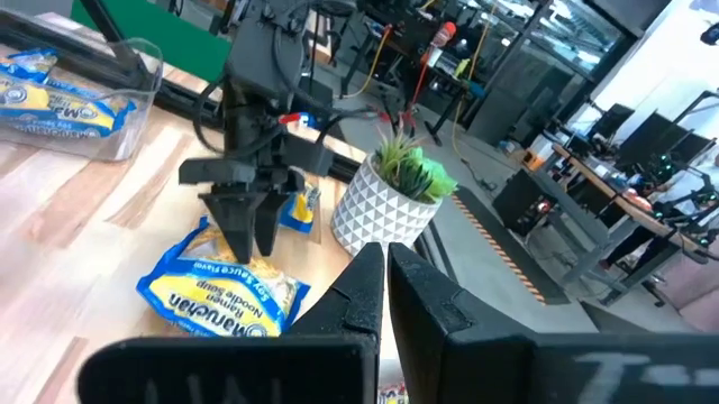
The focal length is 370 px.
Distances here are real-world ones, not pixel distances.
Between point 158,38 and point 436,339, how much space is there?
1.64m

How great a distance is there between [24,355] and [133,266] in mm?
107

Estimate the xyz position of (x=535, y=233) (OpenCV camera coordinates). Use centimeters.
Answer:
(182.8, 34.0, 373.3)

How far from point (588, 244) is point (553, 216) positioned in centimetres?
42.2

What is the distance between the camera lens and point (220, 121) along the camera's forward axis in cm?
61.4

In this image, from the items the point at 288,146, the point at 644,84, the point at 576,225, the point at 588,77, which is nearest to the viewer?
the point at 288,146

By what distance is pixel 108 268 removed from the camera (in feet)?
1.11

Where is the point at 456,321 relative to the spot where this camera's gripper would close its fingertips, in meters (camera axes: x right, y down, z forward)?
(0.006, 0.002, -0.047)

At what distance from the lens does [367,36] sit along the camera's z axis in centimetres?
451.7

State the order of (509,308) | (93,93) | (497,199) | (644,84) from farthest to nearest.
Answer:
1. (644,84)
2. (497,199)
3. (509,308)
4. (93,93)

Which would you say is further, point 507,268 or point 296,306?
point 507,268

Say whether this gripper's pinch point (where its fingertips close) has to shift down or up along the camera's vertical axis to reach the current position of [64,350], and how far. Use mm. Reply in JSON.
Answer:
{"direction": "down", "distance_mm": 94}

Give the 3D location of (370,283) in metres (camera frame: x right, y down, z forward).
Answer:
(0.003, 0.017, 0.077)

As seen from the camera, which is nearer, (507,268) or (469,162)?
(507,268)

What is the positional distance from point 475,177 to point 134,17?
3846 mm

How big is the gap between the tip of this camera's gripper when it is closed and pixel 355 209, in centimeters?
41.3

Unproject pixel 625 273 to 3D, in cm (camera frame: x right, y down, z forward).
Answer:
(252.0, 68.1, 339.7)

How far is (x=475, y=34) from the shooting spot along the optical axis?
4.55 meters

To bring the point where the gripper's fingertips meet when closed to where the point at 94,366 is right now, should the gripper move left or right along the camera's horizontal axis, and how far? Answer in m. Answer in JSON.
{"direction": "left", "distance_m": 0.035}

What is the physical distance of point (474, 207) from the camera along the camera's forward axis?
11.912ft

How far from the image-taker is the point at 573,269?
10.296 ft

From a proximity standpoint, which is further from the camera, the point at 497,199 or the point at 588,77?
the point at 588,77

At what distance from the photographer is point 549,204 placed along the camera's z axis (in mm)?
3506

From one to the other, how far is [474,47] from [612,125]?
6.056ft

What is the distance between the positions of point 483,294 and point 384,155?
2.17 metres

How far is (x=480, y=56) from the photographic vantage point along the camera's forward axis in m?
4.88

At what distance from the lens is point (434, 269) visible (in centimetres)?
8.5
